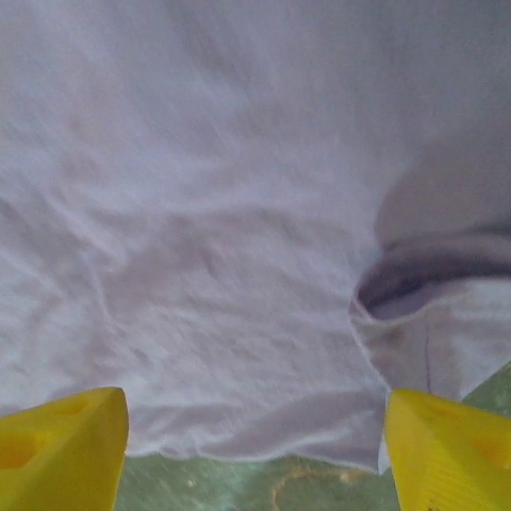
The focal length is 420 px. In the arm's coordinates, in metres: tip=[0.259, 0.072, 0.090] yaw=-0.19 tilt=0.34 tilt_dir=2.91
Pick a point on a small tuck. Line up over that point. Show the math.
Small tuck: at (423, 287)
Where the gripper would land: (325, 262)
Offset right in the image ≈ 0.037 m
Offset up in the image ≈ -0.005 m
Image right, in the arm's axes = (cos(yaw), sin(yaw)) = (cos(-0.19), sin(-0.19)) = (0.982, -0.189)
Image up, in the arm's axes = (-sin(yaw), cos(yaw)) = (0.189, 0.982)
Move = offset right × image right + offset up × image up = 0.037 × (0.982, -0.189) + (-0.005) × (0.189, 0.982) = (0.035, -0.012) m
Goal = tip + move = (0.259, 0.072) + (0.035, -0.012) = (0.294, 0.060) m
Distance to move = √(0.035² + (-0.012)²) = 0.037 m
Lined up to begin with (within 0.02 m)? 0.037 ≥ 0.02, so no
